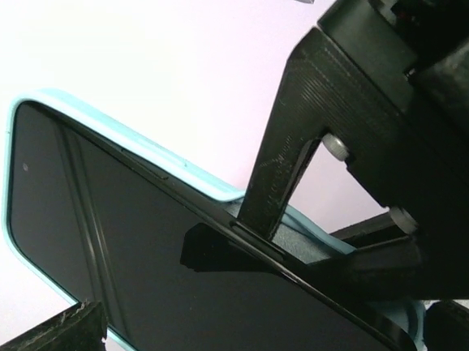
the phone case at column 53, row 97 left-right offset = 66 millimeters left
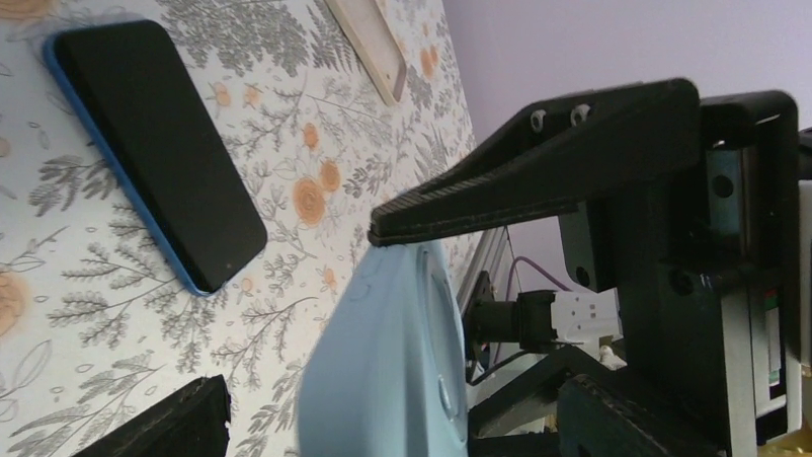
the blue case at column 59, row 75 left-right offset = 152 millimeters left
